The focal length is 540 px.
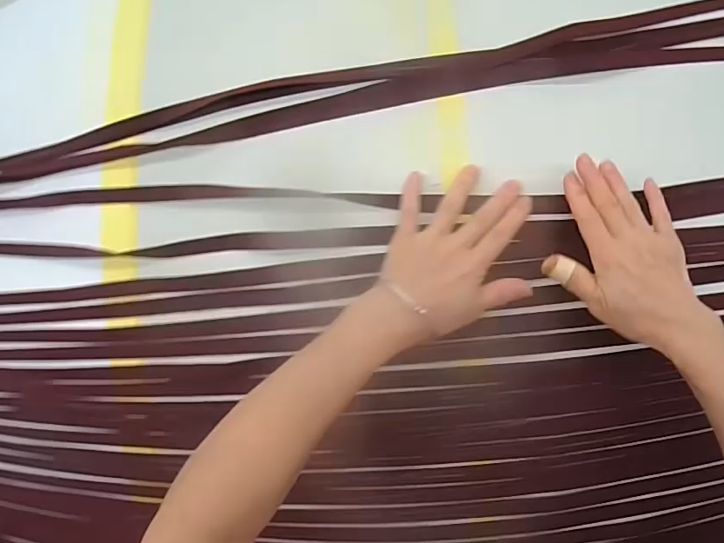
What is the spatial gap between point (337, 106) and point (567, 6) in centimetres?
22.5

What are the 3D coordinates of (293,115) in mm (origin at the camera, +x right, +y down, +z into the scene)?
(-63, -137, 458)

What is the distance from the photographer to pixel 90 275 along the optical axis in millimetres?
487

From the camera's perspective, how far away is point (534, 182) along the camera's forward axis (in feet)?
1.370

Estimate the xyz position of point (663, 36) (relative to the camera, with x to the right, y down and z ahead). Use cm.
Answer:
(26.9, -22.2, 40.1)

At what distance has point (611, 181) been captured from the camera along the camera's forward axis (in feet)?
1.222

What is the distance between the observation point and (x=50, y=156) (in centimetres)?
48.6

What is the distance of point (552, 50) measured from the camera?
41.5cm

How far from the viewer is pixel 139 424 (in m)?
0.466

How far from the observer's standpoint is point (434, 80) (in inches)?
17.14

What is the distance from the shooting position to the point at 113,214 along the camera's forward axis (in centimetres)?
48.7

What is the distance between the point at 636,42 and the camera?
0.404m

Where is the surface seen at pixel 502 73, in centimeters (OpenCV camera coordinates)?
(11.6, -17.0, 42.4)
